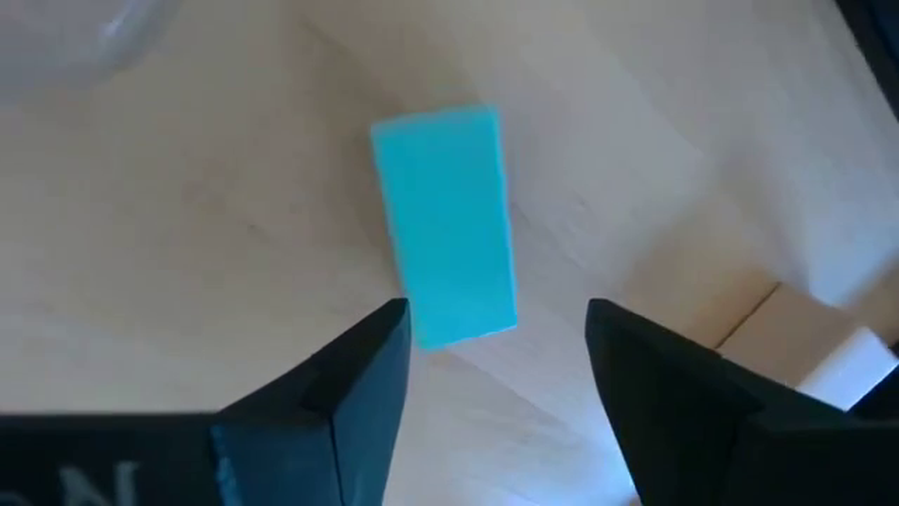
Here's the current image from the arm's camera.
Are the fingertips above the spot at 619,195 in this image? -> No.
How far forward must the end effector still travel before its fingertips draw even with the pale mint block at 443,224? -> 21mm more.
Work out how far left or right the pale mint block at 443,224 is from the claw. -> My estimate is 12mm left.
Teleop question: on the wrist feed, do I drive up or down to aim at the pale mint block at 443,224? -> The gripper should go up.
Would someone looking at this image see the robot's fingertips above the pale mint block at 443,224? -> No.
